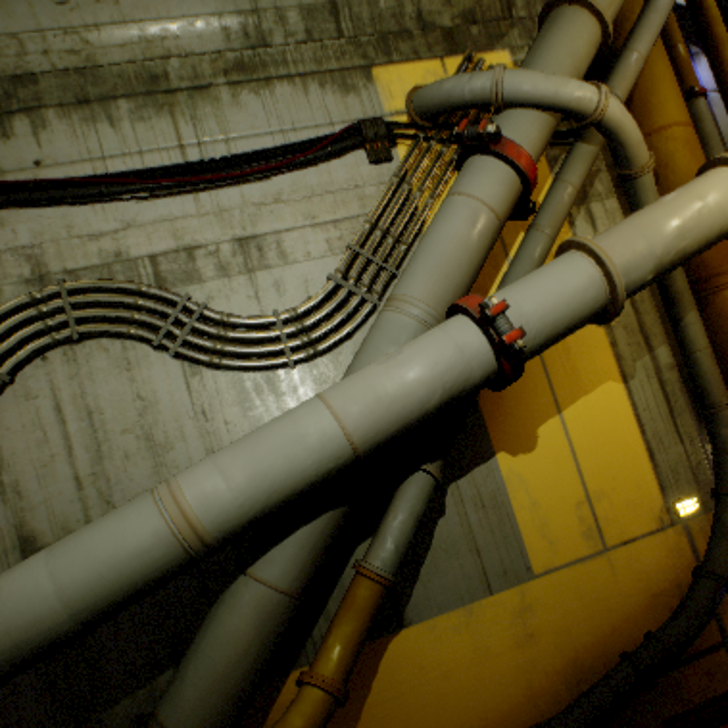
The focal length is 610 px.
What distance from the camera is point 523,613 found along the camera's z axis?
452 centimetres

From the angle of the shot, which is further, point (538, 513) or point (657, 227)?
point (538, 513)

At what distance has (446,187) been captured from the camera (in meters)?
5.36

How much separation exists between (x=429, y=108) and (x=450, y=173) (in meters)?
0.53

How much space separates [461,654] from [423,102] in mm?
4304

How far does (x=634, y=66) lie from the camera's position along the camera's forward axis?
17.7 feet

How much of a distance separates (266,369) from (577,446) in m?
2.57

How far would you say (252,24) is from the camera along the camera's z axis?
546 cm

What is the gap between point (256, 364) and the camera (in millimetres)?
4731

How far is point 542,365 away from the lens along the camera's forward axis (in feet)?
16.5

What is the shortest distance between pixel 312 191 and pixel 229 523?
292 centimetres

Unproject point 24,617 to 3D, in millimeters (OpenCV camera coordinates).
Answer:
(-1639, 1258, 3144)

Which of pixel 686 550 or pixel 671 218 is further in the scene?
pixel 686 550

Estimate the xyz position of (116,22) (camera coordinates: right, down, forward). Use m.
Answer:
(-1.84, -2.58, 5.27)

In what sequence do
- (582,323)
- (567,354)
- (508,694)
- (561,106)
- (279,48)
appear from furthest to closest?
(279,48) → (567,354) → (561,106) → (508,694) → (582,323)

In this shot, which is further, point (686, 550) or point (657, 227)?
point (686, 550)

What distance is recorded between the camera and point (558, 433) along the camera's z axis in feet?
16.1

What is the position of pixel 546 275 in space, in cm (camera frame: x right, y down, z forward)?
(121, -56, 395)

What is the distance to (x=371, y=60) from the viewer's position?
5576 millimetres

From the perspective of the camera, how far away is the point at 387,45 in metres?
5.63

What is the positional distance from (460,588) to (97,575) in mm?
2538

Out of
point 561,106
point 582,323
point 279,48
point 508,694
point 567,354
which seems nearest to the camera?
point 582,323

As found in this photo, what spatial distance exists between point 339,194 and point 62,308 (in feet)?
7.29
